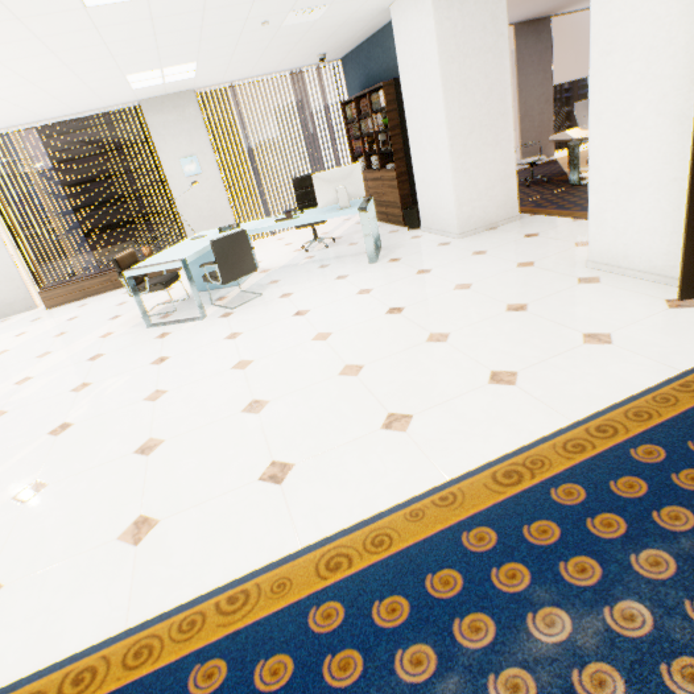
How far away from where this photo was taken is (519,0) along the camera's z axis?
6828mm

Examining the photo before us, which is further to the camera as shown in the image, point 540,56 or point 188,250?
point 540,56

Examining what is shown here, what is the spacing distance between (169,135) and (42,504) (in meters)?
7.01

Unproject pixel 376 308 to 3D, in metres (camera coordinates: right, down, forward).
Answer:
(0.28, -0.40, 4.18)

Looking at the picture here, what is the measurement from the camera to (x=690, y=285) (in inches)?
119

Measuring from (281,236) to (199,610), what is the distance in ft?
25.7

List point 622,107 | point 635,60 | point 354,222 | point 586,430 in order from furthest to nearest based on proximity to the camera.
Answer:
point 354,222 > point 622,107 > point 635,60 > point 586,430

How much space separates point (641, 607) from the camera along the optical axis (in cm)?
147

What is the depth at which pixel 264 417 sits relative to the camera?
2.88 metres

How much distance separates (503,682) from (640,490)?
38.3 inches

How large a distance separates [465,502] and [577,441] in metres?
0.66

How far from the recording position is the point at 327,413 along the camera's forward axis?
9.10ft

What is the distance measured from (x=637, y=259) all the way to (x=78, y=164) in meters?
65.4

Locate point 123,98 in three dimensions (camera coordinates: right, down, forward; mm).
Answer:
(-3718, -4134, 6558)

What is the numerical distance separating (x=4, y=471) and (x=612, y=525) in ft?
12.0

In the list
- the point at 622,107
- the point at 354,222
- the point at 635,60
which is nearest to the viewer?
the point at 635,60

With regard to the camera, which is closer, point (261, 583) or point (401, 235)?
point (261, 583)

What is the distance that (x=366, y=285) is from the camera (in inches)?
190

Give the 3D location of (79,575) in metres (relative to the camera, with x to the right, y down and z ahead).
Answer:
(-1.27, 1.08, 2.02)

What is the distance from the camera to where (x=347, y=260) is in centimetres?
597

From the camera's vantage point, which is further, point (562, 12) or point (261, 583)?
point (562, 12)

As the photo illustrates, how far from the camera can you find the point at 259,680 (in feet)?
4.88

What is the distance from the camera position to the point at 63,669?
64.7 inches
